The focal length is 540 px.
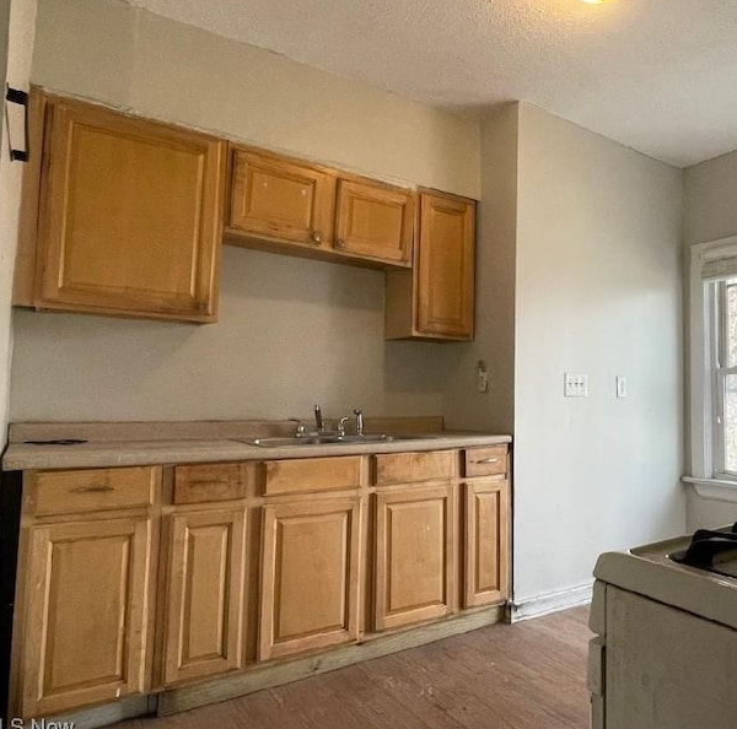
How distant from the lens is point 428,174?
9.48 feet

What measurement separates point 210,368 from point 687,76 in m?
2.65

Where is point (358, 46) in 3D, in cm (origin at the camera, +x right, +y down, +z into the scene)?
(-5, -141, 239)

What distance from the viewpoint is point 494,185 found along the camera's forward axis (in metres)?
2.96

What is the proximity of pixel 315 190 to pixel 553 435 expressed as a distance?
5.78 feet

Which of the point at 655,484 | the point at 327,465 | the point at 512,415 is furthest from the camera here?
the point at 655,484

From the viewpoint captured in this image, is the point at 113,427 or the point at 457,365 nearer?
the point at 113,427

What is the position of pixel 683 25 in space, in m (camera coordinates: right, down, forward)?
(1.28, -1.38, 2.19)

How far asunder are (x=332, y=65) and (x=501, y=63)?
2.59 feet

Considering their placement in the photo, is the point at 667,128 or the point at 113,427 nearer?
the point at 113,427

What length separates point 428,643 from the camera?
8.09 ft

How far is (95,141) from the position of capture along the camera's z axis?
6.67ft

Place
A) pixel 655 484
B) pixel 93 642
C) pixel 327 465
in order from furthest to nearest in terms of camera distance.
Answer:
pixel 655 484 > pixel 327 465 > pixel 93 642

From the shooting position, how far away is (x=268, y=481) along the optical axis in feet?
6.66

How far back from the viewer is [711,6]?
2.08 meters

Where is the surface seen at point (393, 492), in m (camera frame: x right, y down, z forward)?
(0.11, 0.56, 2.36)

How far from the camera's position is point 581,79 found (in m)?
2.63

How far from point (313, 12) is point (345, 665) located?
266cm

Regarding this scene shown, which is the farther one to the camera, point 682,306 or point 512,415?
point 682,306

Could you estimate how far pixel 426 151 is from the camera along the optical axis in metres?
2.90

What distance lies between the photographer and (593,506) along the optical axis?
3.07 meters

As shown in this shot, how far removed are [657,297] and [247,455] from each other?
2849 millimetres

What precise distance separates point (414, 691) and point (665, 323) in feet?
8.98
